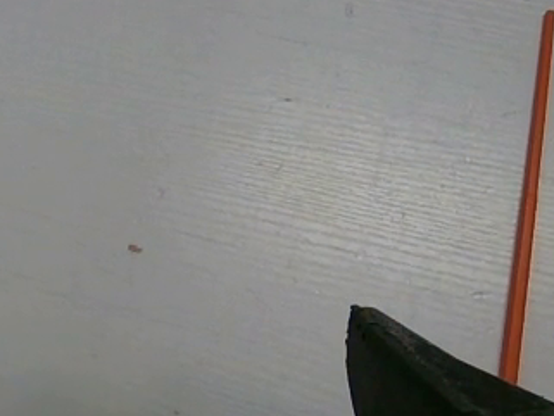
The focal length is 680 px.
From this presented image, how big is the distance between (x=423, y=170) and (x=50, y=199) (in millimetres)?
177

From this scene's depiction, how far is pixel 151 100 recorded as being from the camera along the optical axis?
32.9 cm

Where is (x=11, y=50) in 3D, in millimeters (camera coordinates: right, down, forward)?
(-136, -81, 337)

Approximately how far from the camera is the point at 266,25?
1.092ft

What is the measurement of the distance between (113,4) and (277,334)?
18.2cm

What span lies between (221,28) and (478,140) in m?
0.130

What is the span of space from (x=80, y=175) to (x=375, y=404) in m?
0.233

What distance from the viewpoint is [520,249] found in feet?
1.017

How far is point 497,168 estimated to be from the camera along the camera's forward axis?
12.48 inches

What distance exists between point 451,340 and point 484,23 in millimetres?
145

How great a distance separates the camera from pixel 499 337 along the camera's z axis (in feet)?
1.001

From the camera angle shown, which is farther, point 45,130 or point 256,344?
point 45,130

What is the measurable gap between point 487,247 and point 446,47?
9.3 centimetres

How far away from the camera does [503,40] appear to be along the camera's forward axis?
327mm

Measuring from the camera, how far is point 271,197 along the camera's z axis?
0.319 metres

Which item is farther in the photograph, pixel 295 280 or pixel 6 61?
pixel 6 61

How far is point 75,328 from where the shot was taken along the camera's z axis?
313 mm

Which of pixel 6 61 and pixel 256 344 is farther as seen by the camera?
pixel 6 61

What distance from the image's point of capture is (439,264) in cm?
31.1

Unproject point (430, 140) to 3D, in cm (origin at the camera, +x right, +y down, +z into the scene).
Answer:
(6.8, -3.0, 32.0)

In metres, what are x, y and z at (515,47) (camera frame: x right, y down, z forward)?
(0.106, -0.072, 0.326)
